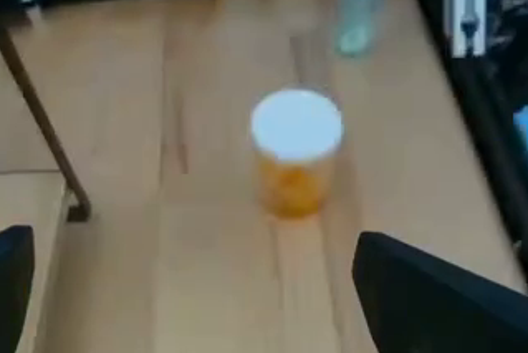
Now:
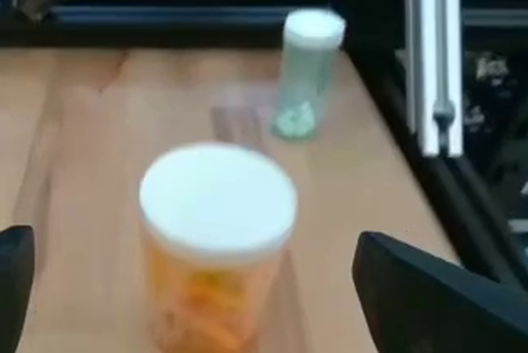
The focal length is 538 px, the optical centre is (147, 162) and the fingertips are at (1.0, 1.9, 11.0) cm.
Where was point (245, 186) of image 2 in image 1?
[312, 118]
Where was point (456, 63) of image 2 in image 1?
out of view
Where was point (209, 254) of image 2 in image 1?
[293, 161]
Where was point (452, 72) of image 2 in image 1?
out of view
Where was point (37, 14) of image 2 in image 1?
out of view
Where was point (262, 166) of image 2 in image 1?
[322, 103]
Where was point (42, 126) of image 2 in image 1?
[165, 61]
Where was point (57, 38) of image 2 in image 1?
out of view
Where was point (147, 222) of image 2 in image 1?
[254, 141]
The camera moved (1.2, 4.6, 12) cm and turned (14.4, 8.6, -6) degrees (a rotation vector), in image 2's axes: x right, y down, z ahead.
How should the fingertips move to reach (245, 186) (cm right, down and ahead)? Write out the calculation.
Match in image 1: (312, 118)
Lens distortion: small
With the camera's turn undone = (312, 118) rotated by (-14.4, -8.6, 6) degrees = (225, 267)
Disparity in y = 267 - 186 = 81 px
Pixels from centre = 267 - 162 = 105 px
Depth = (focal length × move down - pixels from centre × move ahead) / disparity = (538 × 4.6 - 105 × 12) / 81 = (2474.8 - 1260) / 81 = 1214.8 / 81 = 15.0 cm
Right of the camera = (x - centre x) × depth / focal length = (245 - 147) × 15.0 / 538 = 2.7 cm
Down from the camera = (y - centre y) × depth / focal length = (186 - 162) × 15.0 / 538 = 0.7 cm
Offset = (right, down, depth) - fingertips = (2.7, 0.7, 15.0) - (1.0, 1.9, 11.0) = (1.7, -1.2, 4.0) cm
Would closing now pinch that exact spot? no
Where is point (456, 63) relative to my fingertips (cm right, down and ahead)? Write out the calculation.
Match in image 1: out of view, so can't triangulate
Depth ≈ 27.0 cm
Right of the camera ≈ 15.7 cm
Down from the camera ≈ -5.0 cm
Offset = (right, down, depth) - fingertips = (15.7, -5.0, 27.0) - (1.0, 1.9, 11.0) = (14.7, -6.9, 16.0) cm
Would closing now pinch that exact spot? no
